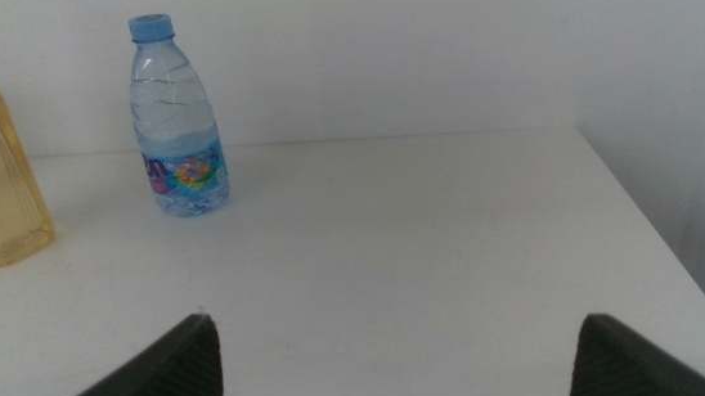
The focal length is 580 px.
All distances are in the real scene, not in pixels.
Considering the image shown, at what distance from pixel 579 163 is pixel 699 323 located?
0.770ft

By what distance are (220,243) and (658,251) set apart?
0.338m

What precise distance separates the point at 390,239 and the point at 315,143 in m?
0.214

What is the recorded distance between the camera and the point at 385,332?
1.220 feet

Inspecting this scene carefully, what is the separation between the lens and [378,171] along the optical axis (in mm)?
578

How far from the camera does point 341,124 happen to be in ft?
2.110

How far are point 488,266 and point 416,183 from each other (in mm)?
145

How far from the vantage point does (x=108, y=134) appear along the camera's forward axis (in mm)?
648

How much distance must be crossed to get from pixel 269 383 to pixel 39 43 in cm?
45.6

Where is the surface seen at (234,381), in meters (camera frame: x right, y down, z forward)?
(-0.070, 0.109, 0.345)

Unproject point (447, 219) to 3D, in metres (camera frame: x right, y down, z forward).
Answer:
(0.080, 0.018, 0.490)

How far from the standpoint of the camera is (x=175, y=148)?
1.594ft

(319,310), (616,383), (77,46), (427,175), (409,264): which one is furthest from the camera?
(77,46)

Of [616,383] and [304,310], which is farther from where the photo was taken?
[304,310]

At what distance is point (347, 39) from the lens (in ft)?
1.956

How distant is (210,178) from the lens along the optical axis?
1.678ft

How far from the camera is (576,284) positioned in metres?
0.401

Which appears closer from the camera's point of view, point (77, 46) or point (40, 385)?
point (40, 385)

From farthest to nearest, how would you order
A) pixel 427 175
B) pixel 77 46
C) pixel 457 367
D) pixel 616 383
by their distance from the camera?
pixel 77 46
pixel 427 175
pixel 457 367
pixel 616 383

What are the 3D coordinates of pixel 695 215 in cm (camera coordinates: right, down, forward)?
(39.9, 2.0, 67.6)

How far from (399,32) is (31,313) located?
41.2 centimetres

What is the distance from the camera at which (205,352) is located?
10.8 cm

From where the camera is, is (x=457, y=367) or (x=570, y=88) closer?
(x=457, y=367)
